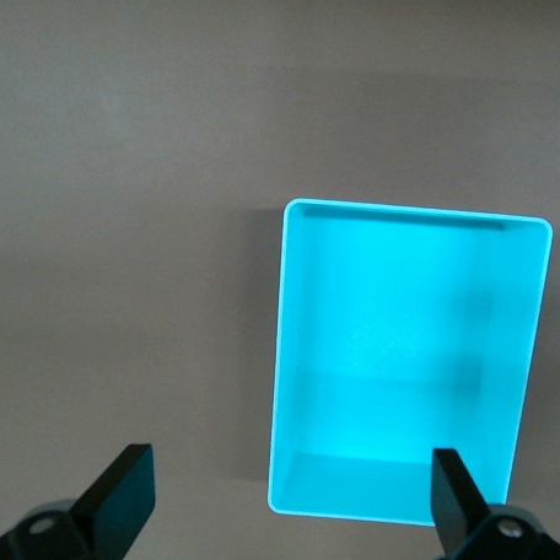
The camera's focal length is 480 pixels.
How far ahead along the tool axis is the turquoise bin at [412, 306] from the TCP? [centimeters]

37.3 centimeters

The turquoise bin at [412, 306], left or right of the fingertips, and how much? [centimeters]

right: 10.8 centimeters

